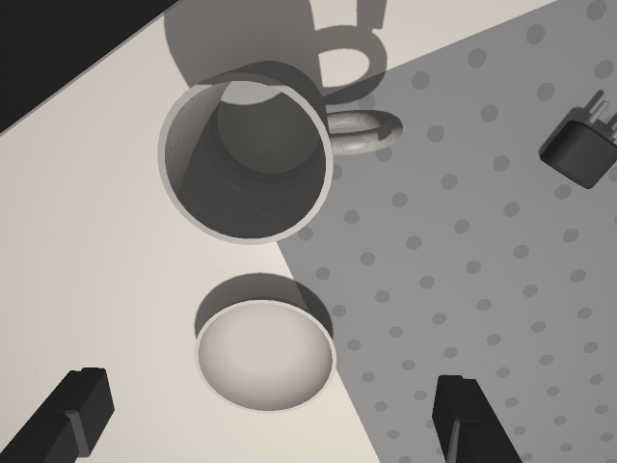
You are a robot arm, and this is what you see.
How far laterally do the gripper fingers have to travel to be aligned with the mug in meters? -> Left: 0.026 metres.
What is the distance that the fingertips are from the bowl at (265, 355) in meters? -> 0.245 metres.
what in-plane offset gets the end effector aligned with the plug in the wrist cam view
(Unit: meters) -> Right: 0.172 metres; up: 0.024 metres.
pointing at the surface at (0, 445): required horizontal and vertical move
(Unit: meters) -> Left: 0.278 metres; down: 0.257 metres.
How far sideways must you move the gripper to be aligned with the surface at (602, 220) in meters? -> Right: 0.211 metres.
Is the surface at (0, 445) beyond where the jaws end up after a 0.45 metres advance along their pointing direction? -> No.
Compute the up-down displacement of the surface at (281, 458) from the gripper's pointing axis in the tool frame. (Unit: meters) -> Down: 0.270 metres.
